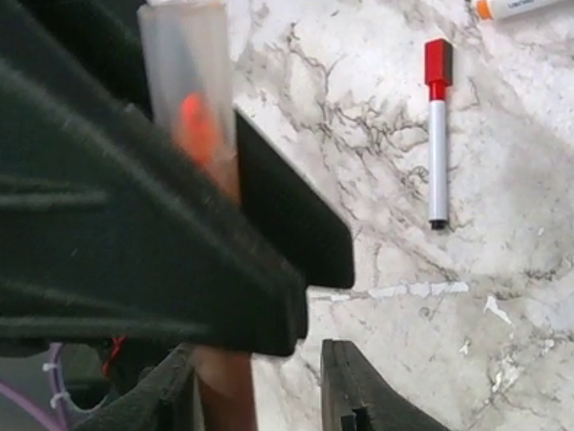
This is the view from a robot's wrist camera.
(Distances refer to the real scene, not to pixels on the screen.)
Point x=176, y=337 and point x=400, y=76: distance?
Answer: ~12.2 in
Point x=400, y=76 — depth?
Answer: ~15.0 in
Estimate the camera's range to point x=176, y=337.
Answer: ~4.0 in
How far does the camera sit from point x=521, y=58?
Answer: ~13.1 in
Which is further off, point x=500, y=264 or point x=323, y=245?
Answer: point x=500, y=264
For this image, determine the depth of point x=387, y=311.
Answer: ~14.1 in
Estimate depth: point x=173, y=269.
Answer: ~3.8 in
